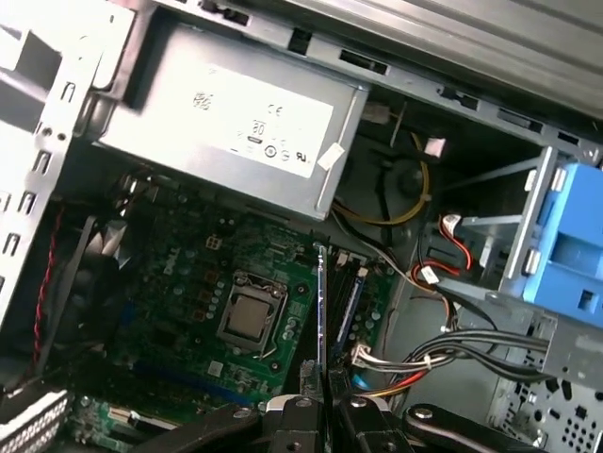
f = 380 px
Comparing how far the spot at (463, 377) and the spot at (521, 30) are from the camera, the nearer is the spot at (521, 30).
For the spot at (500, 148) versus the spot at (528, 424), closer to the camera is the spot at (500, 148).
When the spot at (54, 401) and the spot at (469, 61) are compared by distance to the camera, the closer is the spot at (469, 61).
By my estimate, the spot at (202, 114) is 8.0 inches from the camera.
